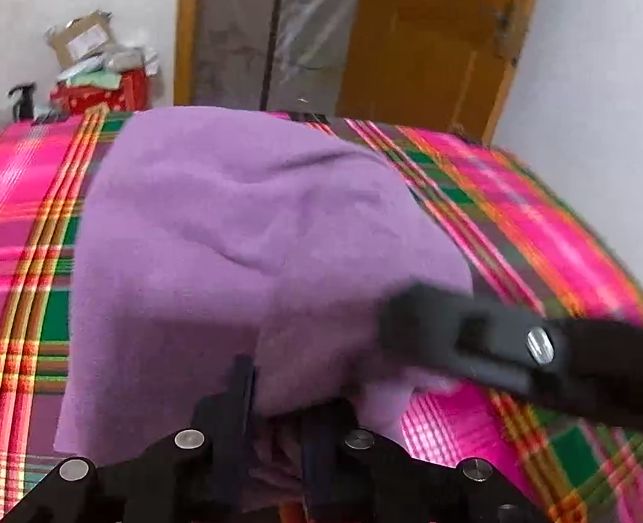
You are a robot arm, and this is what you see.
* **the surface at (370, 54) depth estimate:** 1.60 m
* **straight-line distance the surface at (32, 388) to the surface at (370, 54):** 1.84 m
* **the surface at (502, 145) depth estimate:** 1.22 m
